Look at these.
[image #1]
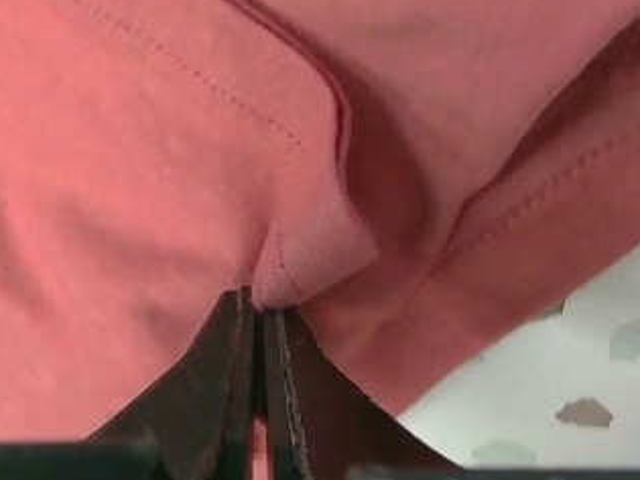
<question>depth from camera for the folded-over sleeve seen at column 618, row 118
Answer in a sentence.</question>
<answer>The folded-over sleeve seen at column 618, row 118 sits about 127 millimeters away.</answer>
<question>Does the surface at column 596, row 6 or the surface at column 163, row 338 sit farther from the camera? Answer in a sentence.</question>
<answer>The surface at column 163, row 338 is further away.</answer>
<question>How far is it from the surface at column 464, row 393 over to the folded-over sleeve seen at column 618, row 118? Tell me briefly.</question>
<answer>Best guess: 77 millimeters.</answer>
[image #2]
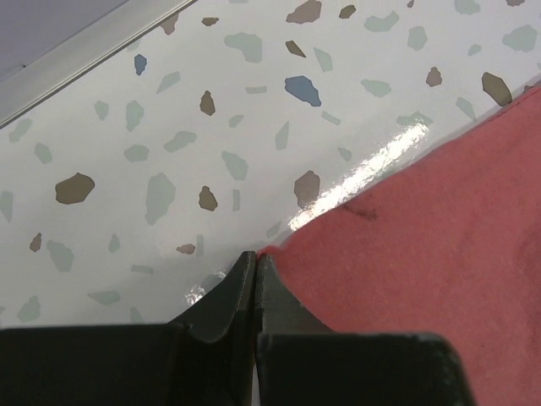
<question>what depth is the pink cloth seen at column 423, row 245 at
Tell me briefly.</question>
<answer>Approximately 156 millimeters.</answer>
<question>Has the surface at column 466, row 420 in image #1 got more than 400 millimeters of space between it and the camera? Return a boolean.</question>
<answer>False</answer>
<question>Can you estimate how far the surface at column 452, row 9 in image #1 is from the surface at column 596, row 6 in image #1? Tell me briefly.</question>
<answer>Estimated: 20 millimeters.</answer>
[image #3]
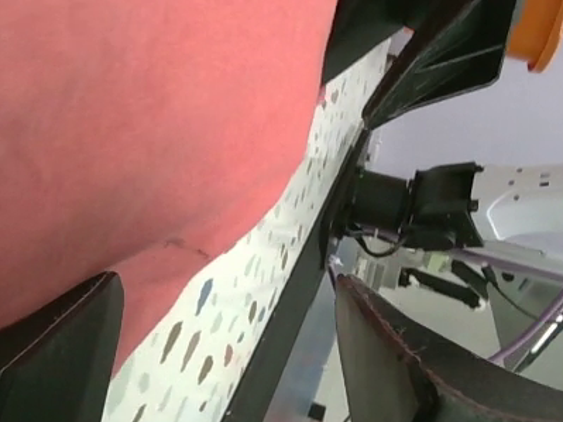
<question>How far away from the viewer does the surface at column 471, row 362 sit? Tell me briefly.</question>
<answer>89 millimeters from the camera.</answer>
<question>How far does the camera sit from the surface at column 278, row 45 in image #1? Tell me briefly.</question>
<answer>Maybe 131 millimeters.</answer>
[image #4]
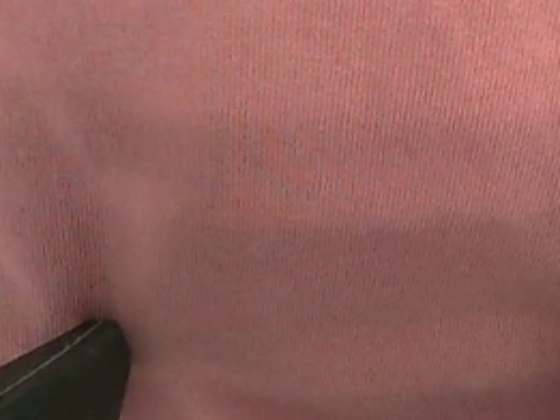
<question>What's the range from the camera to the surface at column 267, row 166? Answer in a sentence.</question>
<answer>It's 137 millimeters away.</answer>
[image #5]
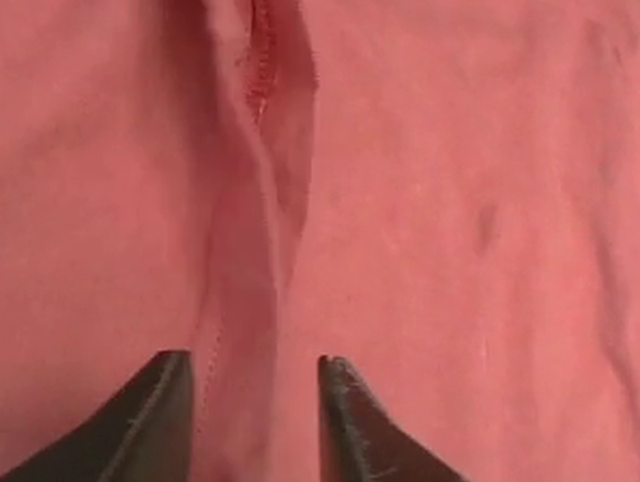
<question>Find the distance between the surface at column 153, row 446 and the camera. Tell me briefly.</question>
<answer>Somewhere near 102 millimeters.</answer>
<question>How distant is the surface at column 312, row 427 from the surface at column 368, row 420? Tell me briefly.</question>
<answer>89 millimeters</answer>
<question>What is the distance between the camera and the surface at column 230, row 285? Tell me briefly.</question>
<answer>190 millimeters, roughly.</answer>
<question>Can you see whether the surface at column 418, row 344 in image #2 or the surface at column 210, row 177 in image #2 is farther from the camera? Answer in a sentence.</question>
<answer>I think the surface at column 210, row 177 in image #2.</answer>
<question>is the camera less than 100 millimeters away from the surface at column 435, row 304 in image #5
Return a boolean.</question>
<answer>False</answer>
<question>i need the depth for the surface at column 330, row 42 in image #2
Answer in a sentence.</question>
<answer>That's 173 millimeters.</answer>
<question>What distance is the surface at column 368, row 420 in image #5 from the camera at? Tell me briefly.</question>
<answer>110 millimeters, roughly.</answer>
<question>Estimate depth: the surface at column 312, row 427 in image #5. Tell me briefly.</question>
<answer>196 millimeters, roughly.</answer>
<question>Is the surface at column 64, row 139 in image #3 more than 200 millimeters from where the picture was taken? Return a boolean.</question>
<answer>False</answer>
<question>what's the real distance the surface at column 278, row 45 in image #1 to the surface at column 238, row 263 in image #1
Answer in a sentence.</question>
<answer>They're about 45 millimeters apart.</answer>
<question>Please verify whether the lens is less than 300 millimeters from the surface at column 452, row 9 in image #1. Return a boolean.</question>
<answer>True</answer>
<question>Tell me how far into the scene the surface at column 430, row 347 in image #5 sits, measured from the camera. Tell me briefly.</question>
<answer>About 217 millimeters from the camera.</answer>
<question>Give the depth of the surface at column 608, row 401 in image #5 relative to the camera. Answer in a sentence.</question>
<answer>The depth is 247 millimeters.</answer>
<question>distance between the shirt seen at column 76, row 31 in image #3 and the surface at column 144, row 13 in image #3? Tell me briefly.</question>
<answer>Around 23 millimeters.</answer>
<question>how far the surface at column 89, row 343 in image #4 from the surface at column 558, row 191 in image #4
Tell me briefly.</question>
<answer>Just about 78 millimeters.</answer>
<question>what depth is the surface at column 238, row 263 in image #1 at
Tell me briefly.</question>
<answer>155 millimeters from the camera.</answer>
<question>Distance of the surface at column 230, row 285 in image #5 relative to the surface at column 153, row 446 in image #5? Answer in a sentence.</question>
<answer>They're about 89 millimeters apart.</answer>
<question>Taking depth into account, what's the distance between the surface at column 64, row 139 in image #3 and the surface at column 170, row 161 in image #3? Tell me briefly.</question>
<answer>Estimated: 46 millimeters.</answer>
